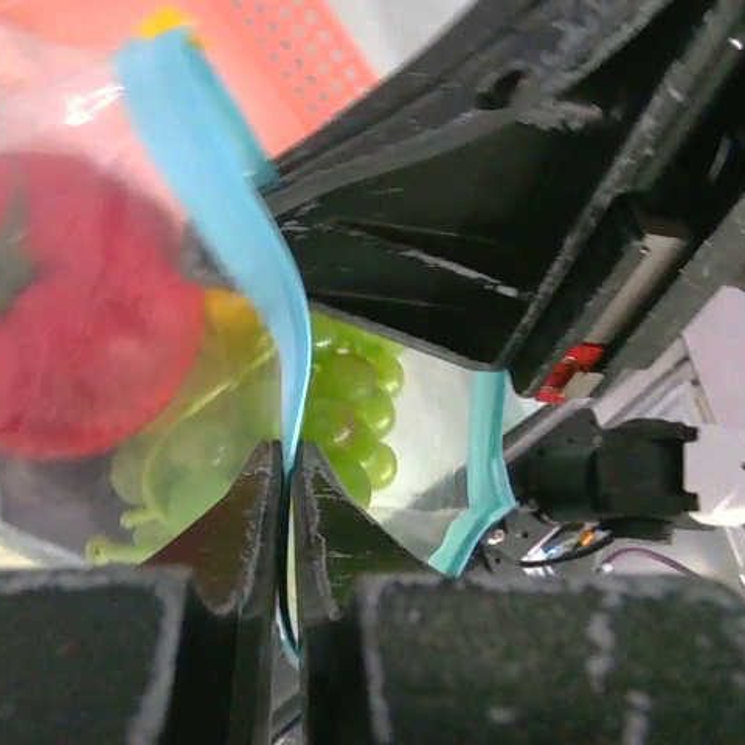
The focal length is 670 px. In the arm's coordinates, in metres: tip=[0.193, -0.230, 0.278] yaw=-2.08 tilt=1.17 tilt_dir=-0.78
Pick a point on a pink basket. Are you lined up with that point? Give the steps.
Pink basket: pixel (280, 50)
Where the gripper would land if lowered vertically: (45, 497)
Error right in the image ≈ 0.131 m
Error up in the image ≈ 0.317 m
Image right, in the arm's axes = (cos(yaw), sin(yaw)) = (cos(-2.08), sin(-2.08)) = (-0.487, -0.873)
Image up, in the arm's axes = (-sin(yaw), cos(yaw)) = (0.873, -0.487)
Move = error right × image right + error up × image up = 0.131 × (-0.487, -0.873) + 0.317 × (0.873, -0.487) = (0.213, -0.269) m
Target = tip + move = (0.193, -0.230) + (0.213, -0.269) = (0.406, -0.499) m
Distance to move = √(0.213² + (-0.269)²) = 0.343 m
Lined up (within 0.02 m)? 0.343 ≥ 0.02, so no
